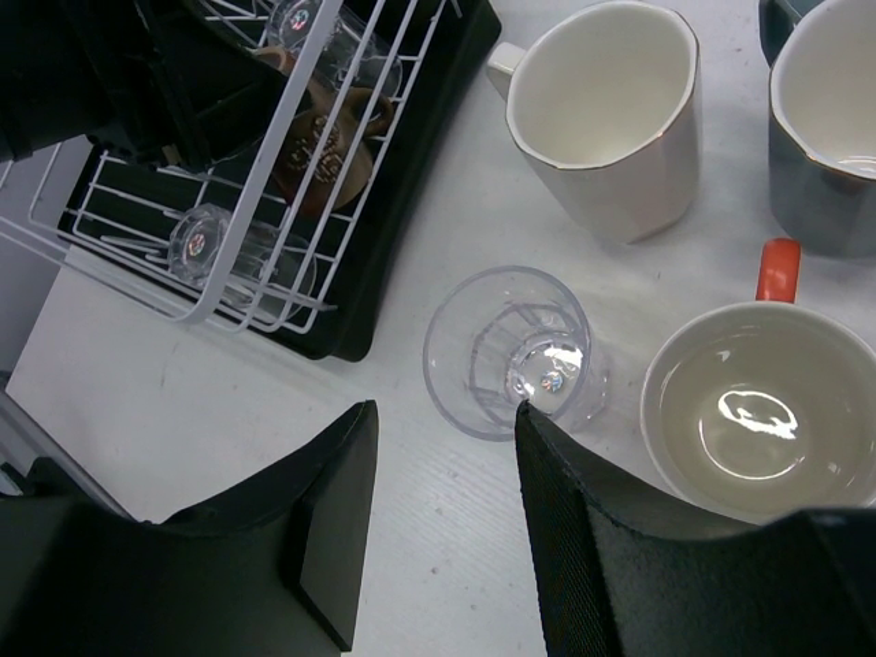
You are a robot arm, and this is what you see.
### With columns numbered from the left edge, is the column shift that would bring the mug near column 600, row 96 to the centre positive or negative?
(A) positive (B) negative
B

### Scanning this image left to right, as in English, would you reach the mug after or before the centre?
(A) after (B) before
A

